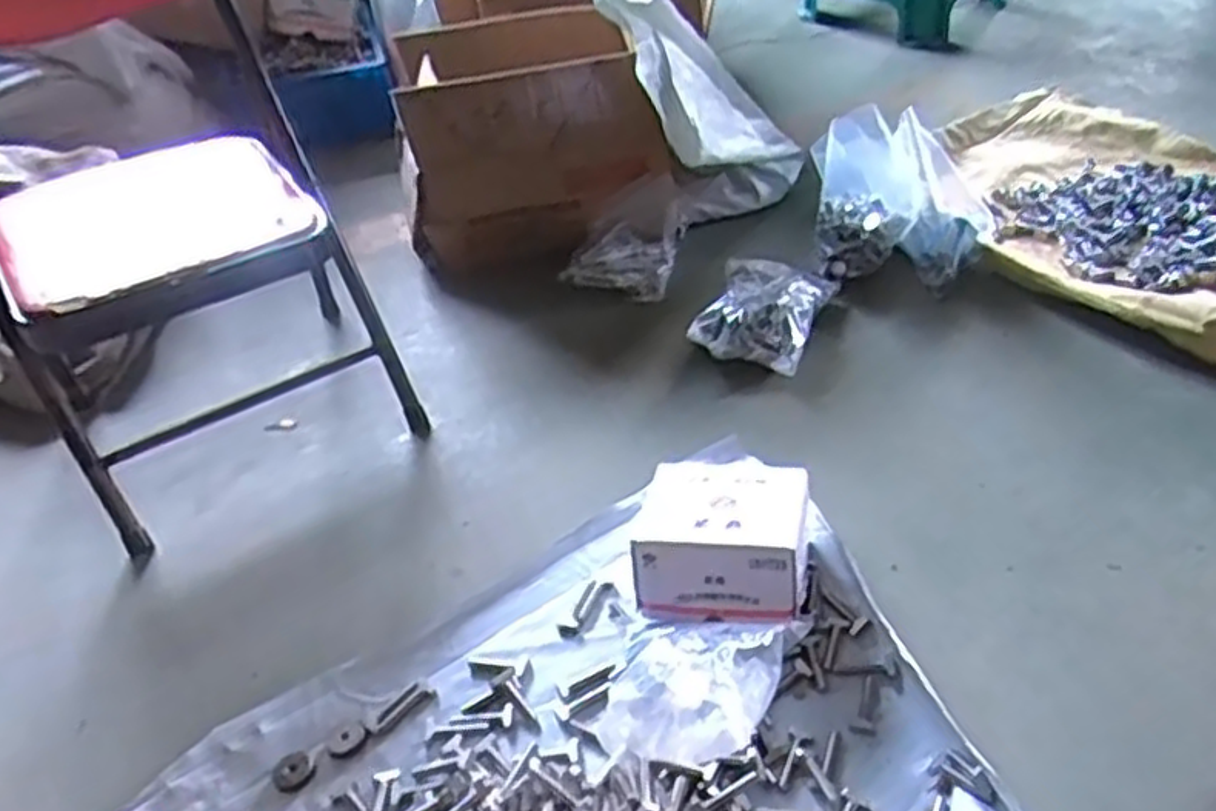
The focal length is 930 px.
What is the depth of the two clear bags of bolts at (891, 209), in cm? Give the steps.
Edge pixels: (870, 104), (870, 273)
True span: about 21.8 cm
Span in the image = 273 - 104 = 169 px
Distance = focal length * true span / span in the image = 930 * 21.8 / 169 = 120.0 cm
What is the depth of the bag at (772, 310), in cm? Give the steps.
Edge pixels: (778, 261), (726, 361)
True span: about 14.2 cm
Span in the image = sqrt((778 - 726)^2 + (361 - 261)^2) = 113 px
Distance = focal length * true span / span in the image = 930 * 14.2 / 113 = 116.9 cm
